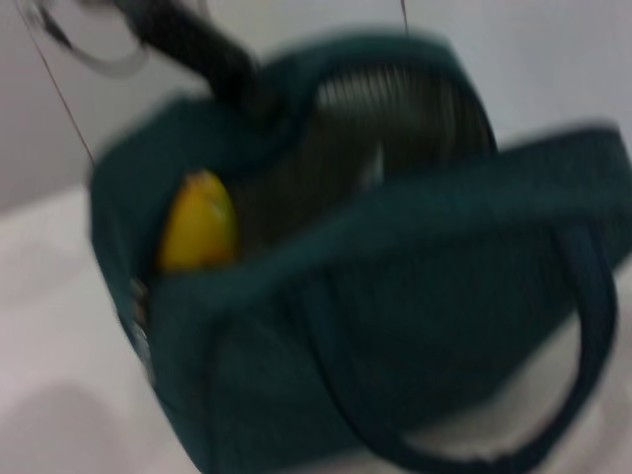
Where along the depth axis is pixel (x=449, y=211), counting from the camera?

23.6 centimeters

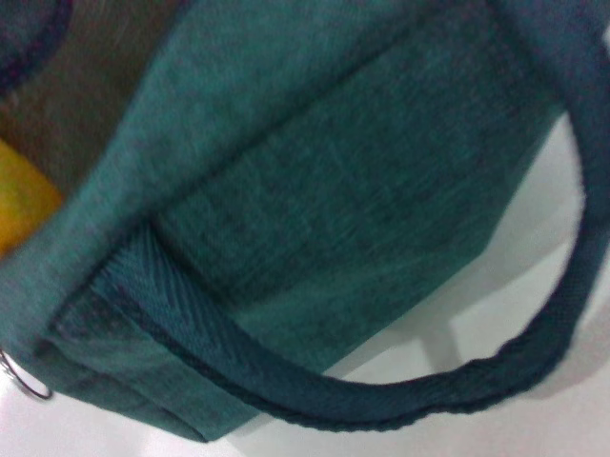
Where along the depth axis is pixel (x=154, y=218), counting from the camera?

14.2 centimeters

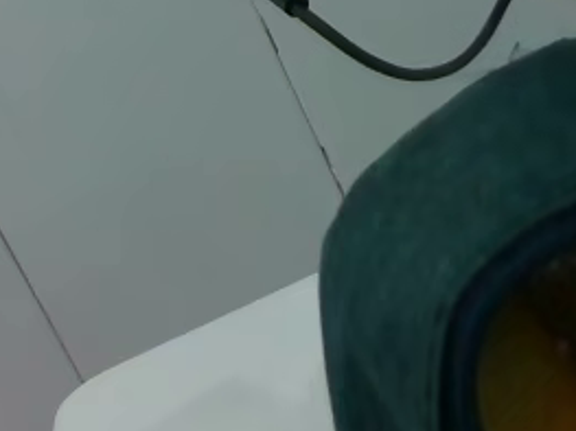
Where along the depth axis is pixel (x=152, y=292), counting from the camera?

142.8 centimeters

